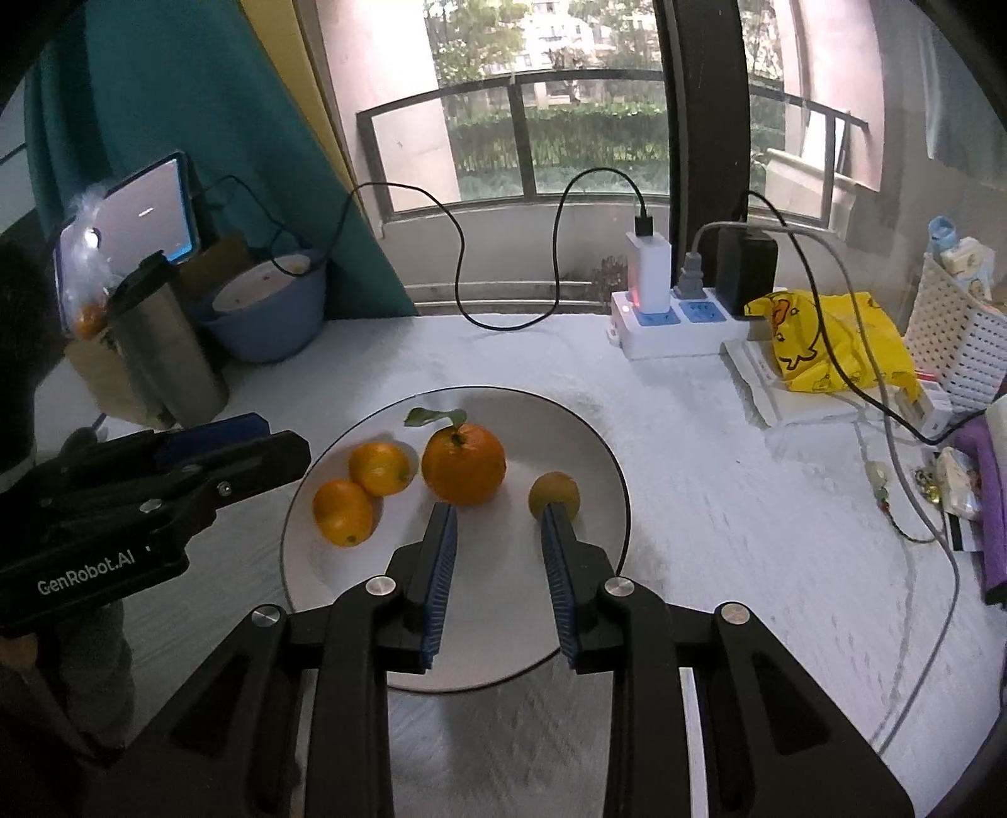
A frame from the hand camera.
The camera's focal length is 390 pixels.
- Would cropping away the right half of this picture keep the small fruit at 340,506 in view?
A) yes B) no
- A
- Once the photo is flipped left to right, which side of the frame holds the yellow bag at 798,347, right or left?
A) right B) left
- B
